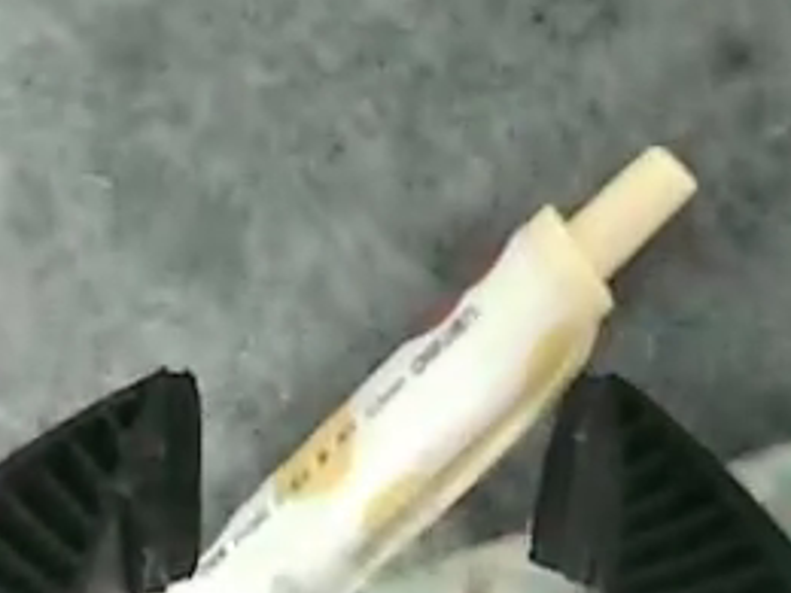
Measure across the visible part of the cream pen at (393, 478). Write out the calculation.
Physical size ≈ 1.3 cm
Edge pixels: (332, 417), (433, 518)
Size in pixels = √((433 − 332)² + (518 − 417)²) = 143 px
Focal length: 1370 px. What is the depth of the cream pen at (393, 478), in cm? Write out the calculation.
Distance from the camera = focal length × physical size ÷ size in pixels = 1370 × 1.3 ÷ 143 = 12.5 cm
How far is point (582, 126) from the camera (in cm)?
12.5
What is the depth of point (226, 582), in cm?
13.2
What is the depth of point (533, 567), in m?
0.12
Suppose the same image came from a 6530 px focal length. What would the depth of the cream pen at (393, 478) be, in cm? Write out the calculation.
Distance from the camera = focal length × physical size ÷ size in pixels = 6530 × 1.3 ÷ 143 = 59.4 cm
